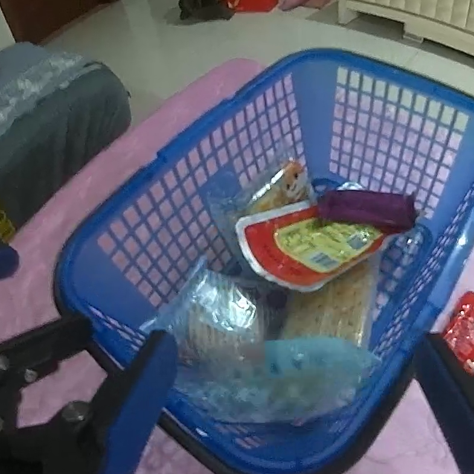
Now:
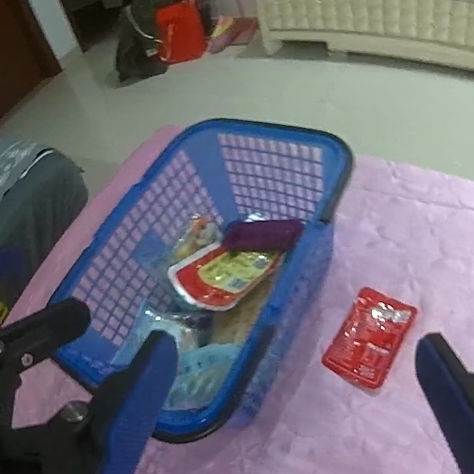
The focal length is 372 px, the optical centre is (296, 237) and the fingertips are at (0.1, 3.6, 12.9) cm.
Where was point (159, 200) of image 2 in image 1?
[248, 129]
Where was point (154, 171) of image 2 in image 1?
[253, 90]
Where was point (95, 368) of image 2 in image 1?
[121, 334]
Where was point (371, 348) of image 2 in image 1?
[469, 365]
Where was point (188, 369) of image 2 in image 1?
[274, 368]
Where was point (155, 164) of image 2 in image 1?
[256, 81]
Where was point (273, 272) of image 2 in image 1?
[373, 256]
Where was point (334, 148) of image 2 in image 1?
out of view
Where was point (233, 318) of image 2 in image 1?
[315, 301]
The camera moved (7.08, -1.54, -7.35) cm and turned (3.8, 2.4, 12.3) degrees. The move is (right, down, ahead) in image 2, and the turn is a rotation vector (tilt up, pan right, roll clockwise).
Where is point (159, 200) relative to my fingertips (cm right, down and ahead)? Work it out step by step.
Same point in image 1: (248, 129)
Lens distortion: too large to triangulate
Depth ≈ 33.6 cm
Right of the camera ≈ -13.1 cm
Down from the camera ≈ -3.5 cm
Offset = (right, down, depth) - fingertips = (-13.1, -3.5, 33.6) - (0.1, 3.6, 12.9) = (-13.2, -7.1, 20.7) cm
Would the fingertips close on that exact spot? no
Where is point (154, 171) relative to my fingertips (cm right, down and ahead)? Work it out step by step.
Same point in image 1: (253, 90)
Lens distortion: too large to triangulate
Depth ≈ 32.3 cm
Right of the camera ≈ -13.1 cm
Down from the camera ≈ -6.1 cm
Offset = (right, down, depth) - fingertips = (-13.1, -6.1, 32.3) - (0.1, 3.6, 12.9) = (-13.2, -9.7, 19.4) cm
Would the fingertips close on that exact spot? no
